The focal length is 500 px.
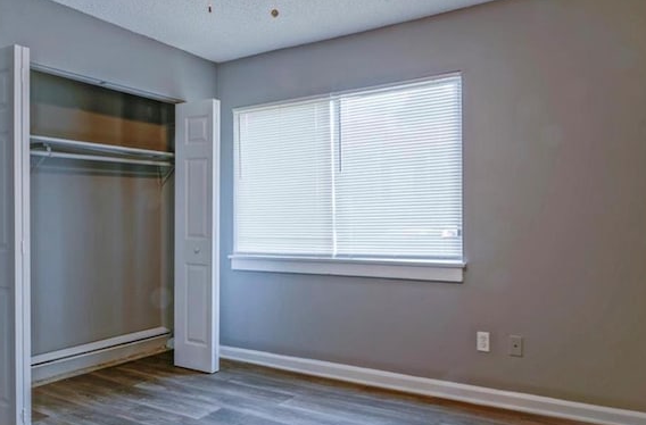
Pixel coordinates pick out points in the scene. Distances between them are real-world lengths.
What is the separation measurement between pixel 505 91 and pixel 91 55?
273 cm

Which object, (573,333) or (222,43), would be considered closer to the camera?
(573,333)

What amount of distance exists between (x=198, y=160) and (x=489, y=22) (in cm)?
230

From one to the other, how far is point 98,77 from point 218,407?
235 cm

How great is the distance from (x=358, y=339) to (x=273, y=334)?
30.2 inches

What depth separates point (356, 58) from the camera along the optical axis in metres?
3.67

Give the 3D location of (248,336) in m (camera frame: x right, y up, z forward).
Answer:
(-0.62, -1.04, 4.13)

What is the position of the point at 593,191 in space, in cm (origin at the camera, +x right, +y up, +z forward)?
(155, 12, 288)

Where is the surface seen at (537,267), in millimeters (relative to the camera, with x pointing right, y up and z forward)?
(1295, -334, 3030)

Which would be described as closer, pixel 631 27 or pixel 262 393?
pixel 631 27

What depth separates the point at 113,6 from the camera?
10.4 ft

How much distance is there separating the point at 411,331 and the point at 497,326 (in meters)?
0.57

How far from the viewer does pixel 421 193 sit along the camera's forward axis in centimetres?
341

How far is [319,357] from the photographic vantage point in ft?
12.4

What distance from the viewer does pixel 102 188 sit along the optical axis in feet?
13.3

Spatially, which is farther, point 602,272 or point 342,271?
point 342,271

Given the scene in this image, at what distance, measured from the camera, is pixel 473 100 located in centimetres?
323

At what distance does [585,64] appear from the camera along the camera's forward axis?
115 inches

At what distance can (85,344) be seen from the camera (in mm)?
3842

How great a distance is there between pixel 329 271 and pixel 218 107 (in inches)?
60.2

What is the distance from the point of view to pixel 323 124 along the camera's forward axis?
150 inches
